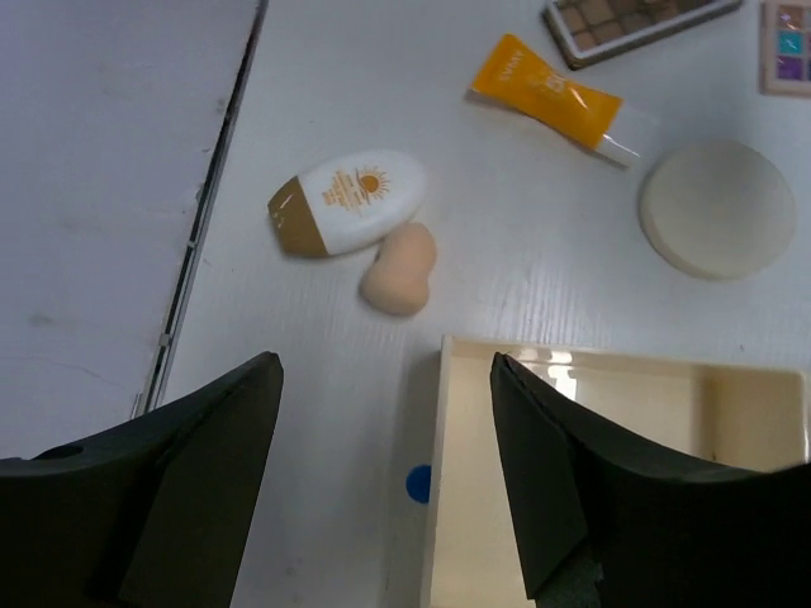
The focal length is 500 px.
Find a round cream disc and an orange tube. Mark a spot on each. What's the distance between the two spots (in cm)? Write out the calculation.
Round cream disc: pixel (716, 209), depth ≈ 30.5 cm
Orange tube: pixel (551, 98), depth ≈ 30.3 cm
Gap in the image plane ≈ 12.4 cm
Depth gap = 30.5 - 30.3 = 0.2 cm
Straight-line distance = sqrt(gap in the image plane^2 + depth gap^2) = sqrt(12.4^2 + 0.2^2) = 12.4 cm
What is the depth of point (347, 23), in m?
0.34
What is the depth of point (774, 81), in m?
0.32
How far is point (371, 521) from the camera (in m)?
0.28
